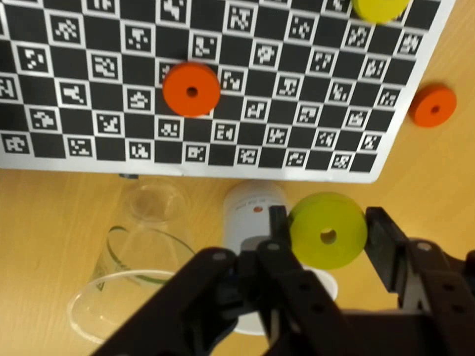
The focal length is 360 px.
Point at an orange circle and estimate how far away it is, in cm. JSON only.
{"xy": [191, 82], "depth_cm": 22.9}
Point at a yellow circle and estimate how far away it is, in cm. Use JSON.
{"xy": [320, 236], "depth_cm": 16.1}
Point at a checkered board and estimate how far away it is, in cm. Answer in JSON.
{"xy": [68, 61], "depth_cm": 21.8}
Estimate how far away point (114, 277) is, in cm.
23.2
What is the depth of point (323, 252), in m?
0.160
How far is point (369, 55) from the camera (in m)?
0.250
